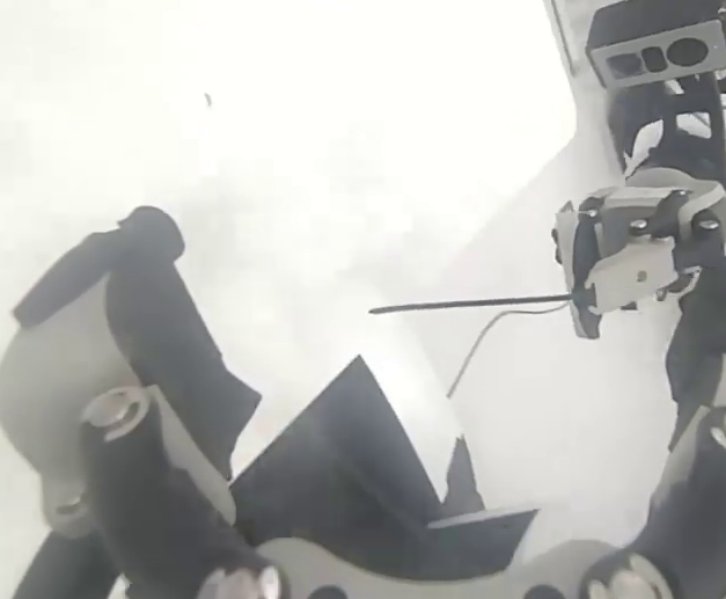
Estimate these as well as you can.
So how much further back is point (430, 236) than point (607, 277), then, in millimetres?
about 266 millimeters
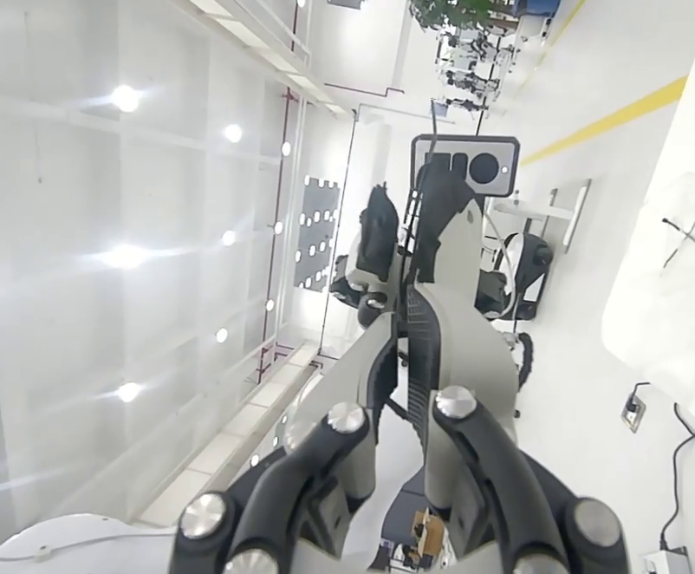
So how much further back is point (276, 257) than point (672, 30), then, in millimetres?
about 6728 millimeters
